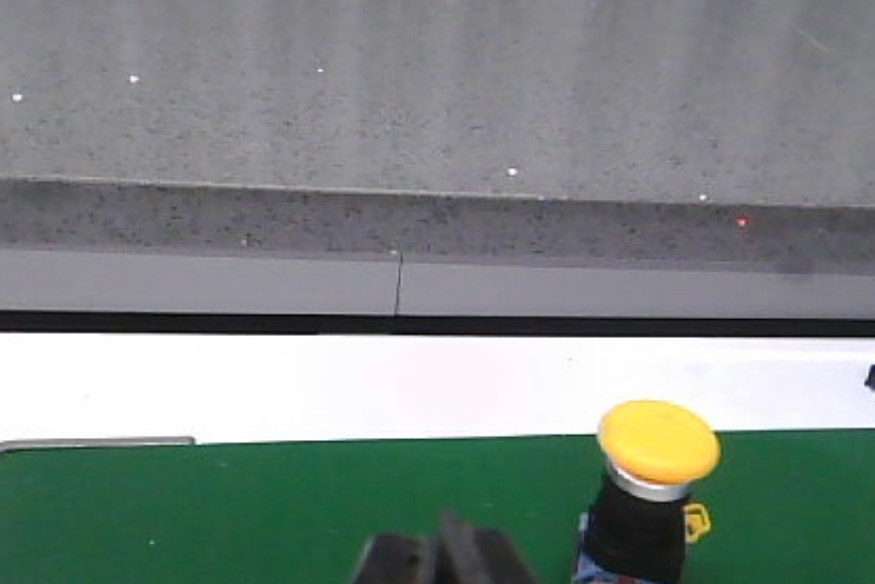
The yellow button at <656, 441> is roughly 0.04 metres across.
The camera is separated from the yellow button at <656, 441> by 0.33 metres.
